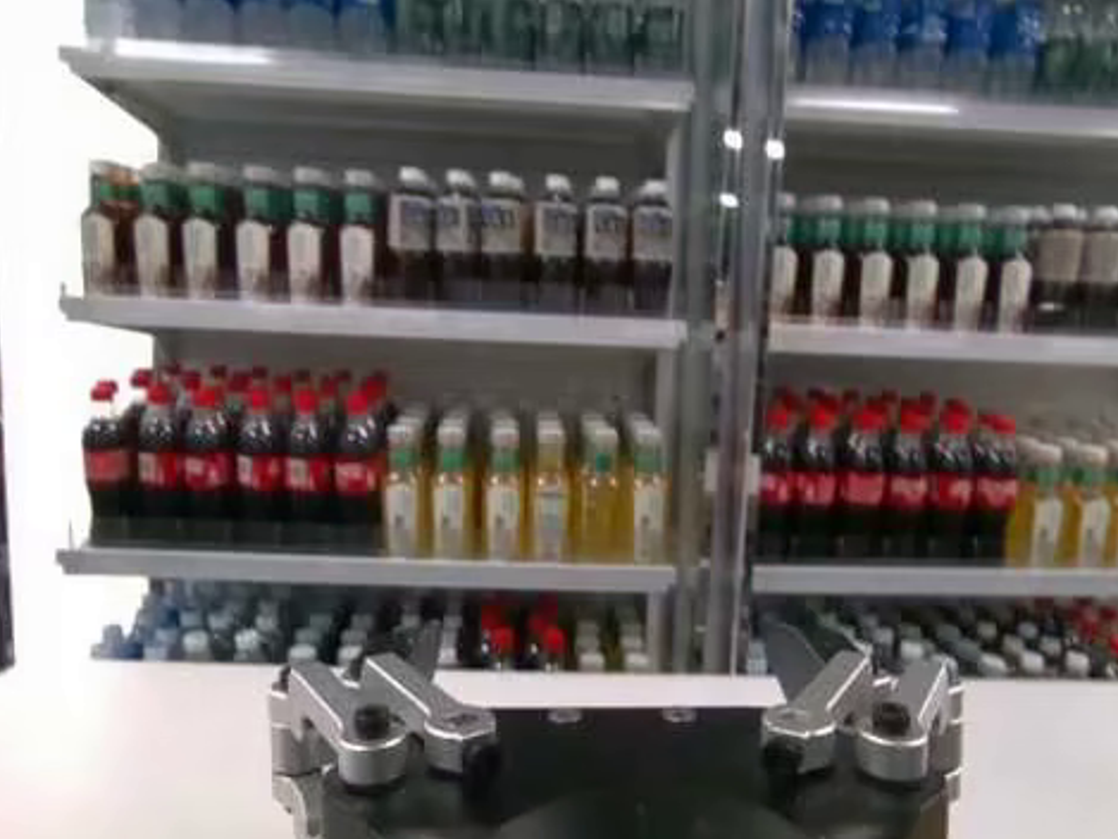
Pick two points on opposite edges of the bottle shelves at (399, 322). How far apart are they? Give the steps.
Actual size ≈ 88.1 cm
Edges: (60, 308), (681, 335)
Apparent size = √((681 − 60)² + (335 − 308)²) = 622 px
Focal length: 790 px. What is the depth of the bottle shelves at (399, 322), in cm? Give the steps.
Depth = focal length × actual size / apparent size = 790 × 88.1 / 622 = 111.9 cm
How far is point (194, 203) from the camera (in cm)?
112.1
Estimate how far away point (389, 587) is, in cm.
137.5
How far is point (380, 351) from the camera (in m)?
1.427
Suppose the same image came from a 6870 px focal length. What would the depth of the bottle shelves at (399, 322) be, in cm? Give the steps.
Depth = focal length × actual size / apparent size = 6870 × 88.1 / 622 = 973.1 cm
